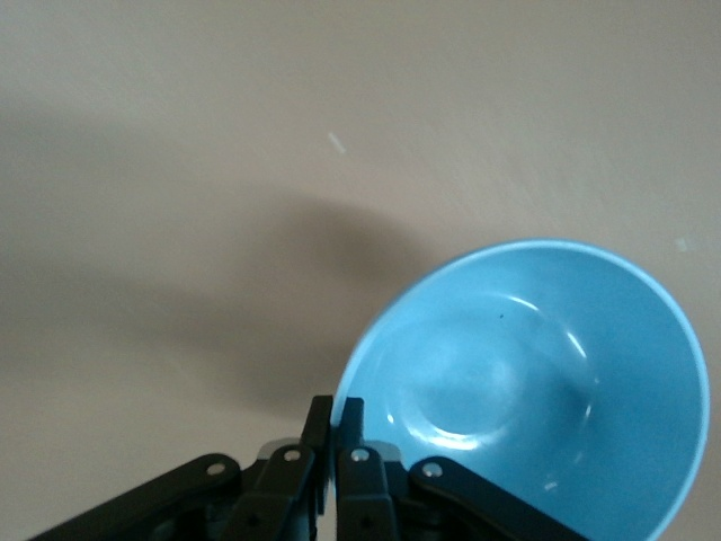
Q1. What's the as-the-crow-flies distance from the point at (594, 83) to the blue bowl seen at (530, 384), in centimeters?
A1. 17.7 centimeters

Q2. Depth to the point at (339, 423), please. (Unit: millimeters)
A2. 143 millimeters

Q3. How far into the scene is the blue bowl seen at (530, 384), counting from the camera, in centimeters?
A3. 19.2 centimeters

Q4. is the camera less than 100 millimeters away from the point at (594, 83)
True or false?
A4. false

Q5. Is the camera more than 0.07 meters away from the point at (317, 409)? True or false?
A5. true

